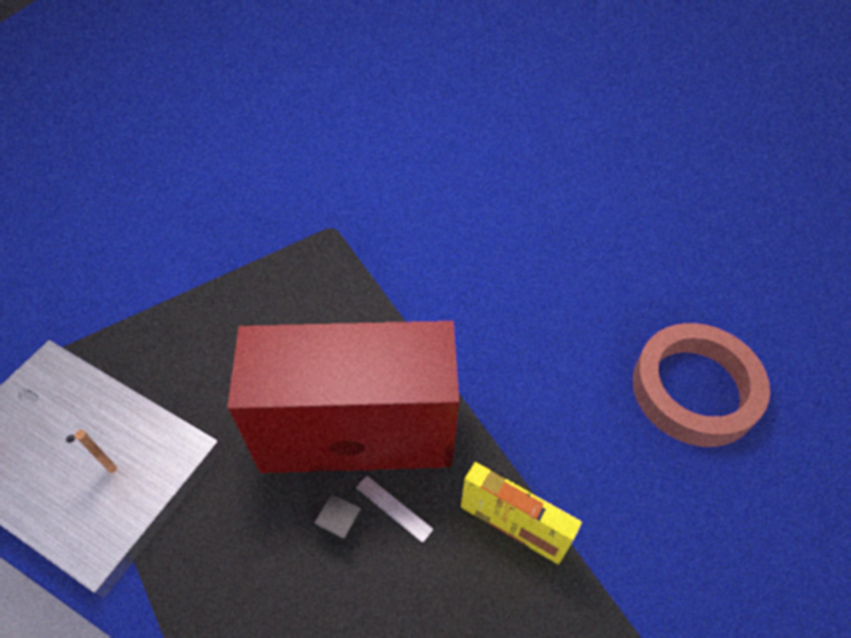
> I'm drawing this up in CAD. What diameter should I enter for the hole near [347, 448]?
2.8 cm
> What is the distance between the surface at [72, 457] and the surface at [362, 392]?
25.1 cm
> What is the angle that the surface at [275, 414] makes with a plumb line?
1°
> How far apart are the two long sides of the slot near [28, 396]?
1.0 cm
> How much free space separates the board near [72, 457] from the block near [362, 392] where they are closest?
3.2 cm
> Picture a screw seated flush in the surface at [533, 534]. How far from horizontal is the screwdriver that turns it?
0°
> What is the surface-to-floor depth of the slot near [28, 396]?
0.6 cm
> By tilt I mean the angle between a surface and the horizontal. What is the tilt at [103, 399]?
0°
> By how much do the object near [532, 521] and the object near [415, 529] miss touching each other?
2.9 cm
